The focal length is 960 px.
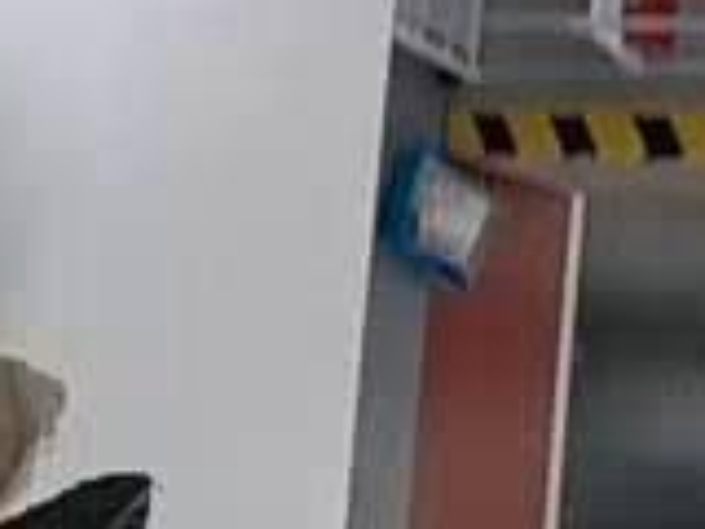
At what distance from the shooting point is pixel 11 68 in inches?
12.01

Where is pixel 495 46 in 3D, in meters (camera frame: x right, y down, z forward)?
(0.321, -0.484, 2.078)

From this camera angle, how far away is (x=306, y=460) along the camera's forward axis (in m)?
0.429

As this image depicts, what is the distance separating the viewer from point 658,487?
3.954m

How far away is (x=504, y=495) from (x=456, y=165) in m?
0.967

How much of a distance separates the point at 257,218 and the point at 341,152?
0.060 meters

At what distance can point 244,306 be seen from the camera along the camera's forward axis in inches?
15.38

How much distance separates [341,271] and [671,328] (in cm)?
383.7

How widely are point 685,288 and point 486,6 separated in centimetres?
247.7

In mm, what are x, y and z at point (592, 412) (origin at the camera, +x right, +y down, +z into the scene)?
(829, 508, 3213)

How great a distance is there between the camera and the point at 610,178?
231.3 centimetres

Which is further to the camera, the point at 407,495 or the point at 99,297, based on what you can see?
the point at 407,495

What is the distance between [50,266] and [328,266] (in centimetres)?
13.9

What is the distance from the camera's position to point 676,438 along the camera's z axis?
13.787 ft

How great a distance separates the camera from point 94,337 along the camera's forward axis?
1.096 ft

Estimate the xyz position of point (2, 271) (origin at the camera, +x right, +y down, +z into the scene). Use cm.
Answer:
(-10.0, 0.1, 30.5)

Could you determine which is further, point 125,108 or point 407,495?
point 407,495

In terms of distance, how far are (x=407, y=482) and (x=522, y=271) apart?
0.735 metres

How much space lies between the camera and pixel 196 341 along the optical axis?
37.2 centimetres

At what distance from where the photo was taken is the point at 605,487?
3385mm
